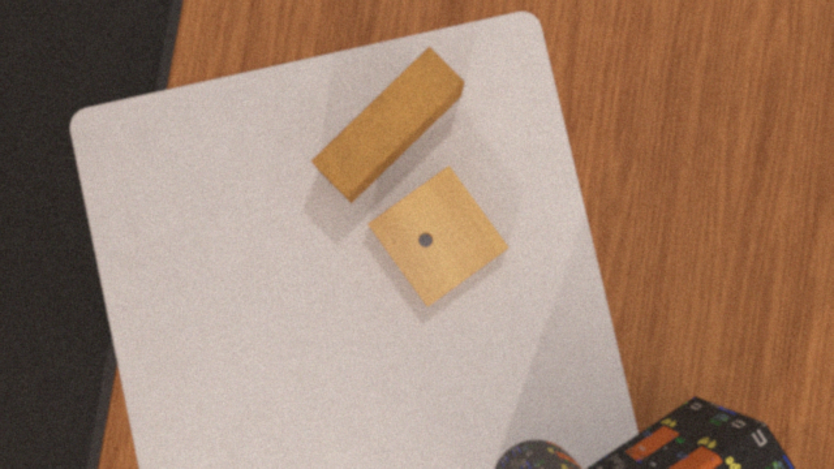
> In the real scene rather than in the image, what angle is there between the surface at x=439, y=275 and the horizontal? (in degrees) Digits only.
0
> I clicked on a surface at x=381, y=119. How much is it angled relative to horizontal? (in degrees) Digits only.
0
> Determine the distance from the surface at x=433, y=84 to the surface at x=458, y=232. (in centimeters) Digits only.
11
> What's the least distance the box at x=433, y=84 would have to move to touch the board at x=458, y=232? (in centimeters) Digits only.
2
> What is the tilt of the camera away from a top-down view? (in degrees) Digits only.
4
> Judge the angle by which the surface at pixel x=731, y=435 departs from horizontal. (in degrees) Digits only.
90
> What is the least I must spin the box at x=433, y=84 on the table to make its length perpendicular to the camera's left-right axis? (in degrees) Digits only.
45
